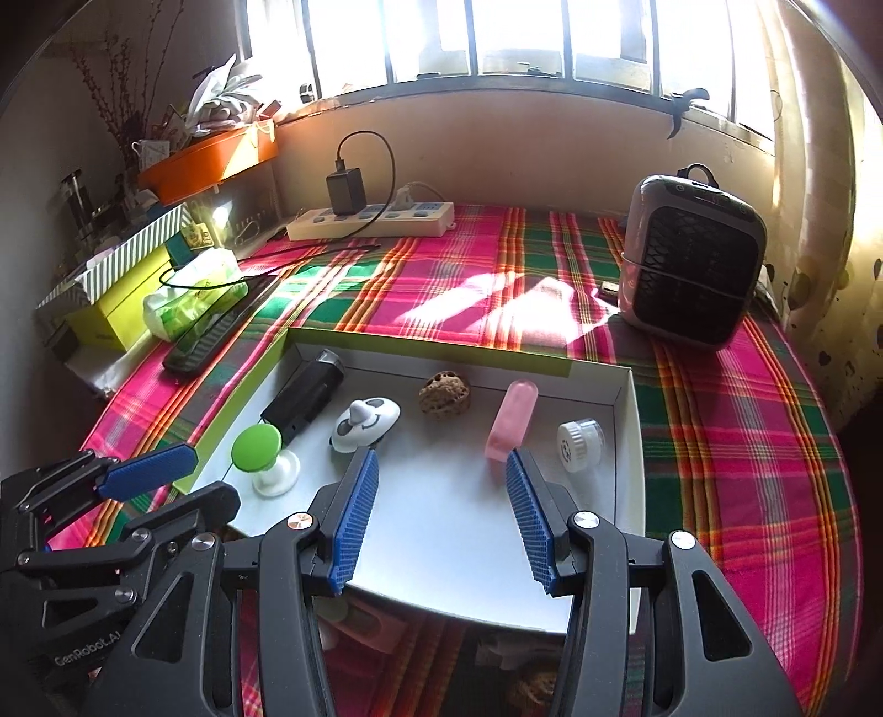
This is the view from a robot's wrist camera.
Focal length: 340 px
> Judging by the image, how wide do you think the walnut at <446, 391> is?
0.029 m
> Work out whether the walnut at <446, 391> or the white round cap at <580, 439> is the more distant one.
The walnut
